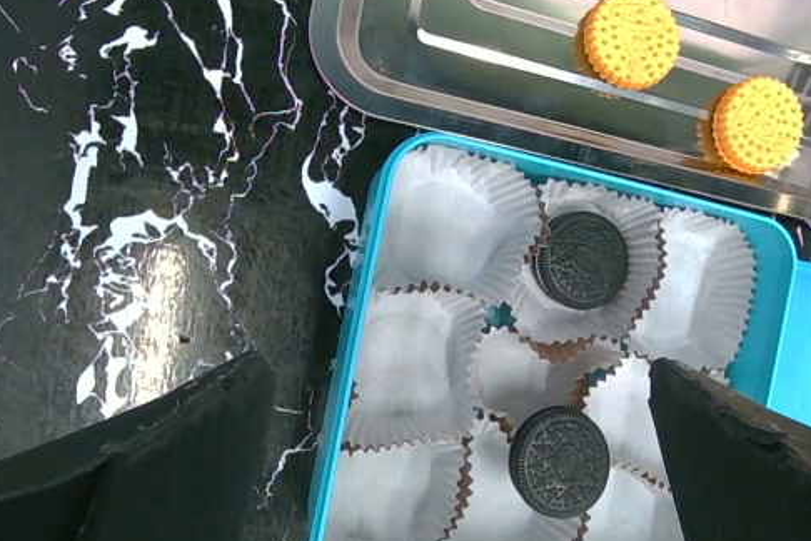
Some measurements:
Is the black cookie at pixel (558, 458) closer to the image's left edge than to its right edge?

no

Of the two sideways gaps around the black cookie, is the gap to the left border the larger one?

yes

